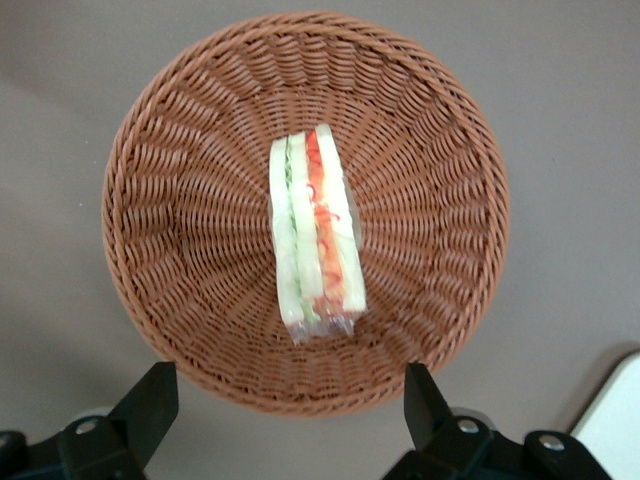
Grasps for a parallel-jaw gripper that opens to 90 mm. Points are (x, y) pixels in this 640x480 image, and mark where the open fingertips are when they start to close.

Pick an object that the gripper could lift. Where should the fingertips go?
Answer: [[249, 271], [388, 245]]

